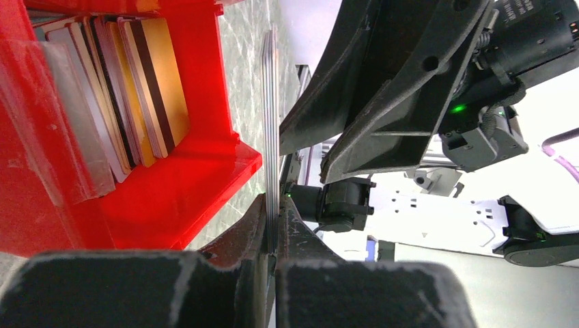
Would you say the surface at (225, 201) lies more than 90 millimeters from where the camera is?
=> Yes
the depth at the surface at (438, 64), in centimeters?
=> 14.9
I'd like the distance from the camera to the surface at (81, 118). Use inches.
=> 3.3
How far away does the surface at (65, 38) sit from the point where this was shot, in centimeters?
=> 13.9
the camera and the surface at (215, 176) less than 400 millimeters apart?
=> Yes
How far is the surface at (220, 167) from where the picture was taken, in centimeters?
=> 20.0
